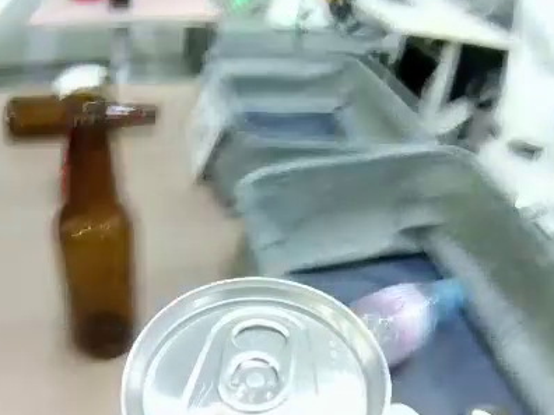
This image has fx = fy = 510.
Point <70, 187> and the black can @ <255, 387>: which one is nearer to the camera?
=> black can @ <255, 387>
Answer this for the image: point <360, 389> closer to the camera than point <470, 99>?
=> yes
Looking at this photo, what's the depth of point <95, 147> (m)? Leave out the unit.
=> 0.263
How far away does point <501, 116> sit from the point where this was shot (m)? Leave out the unit.
=> 0.723
Which one is less deep in the scene, point <277, 337> or point <375, 143>?
=> point <277, 337>
How far apart are the black can @ <255, 387> and point <501, 116> in real space, point to point (m)? Leave out the unit.
=> 0.735
Tell me the distance between point <375, 143> and point <360, 389>. (Unit: m) Leave out the unit.
=> 0.585
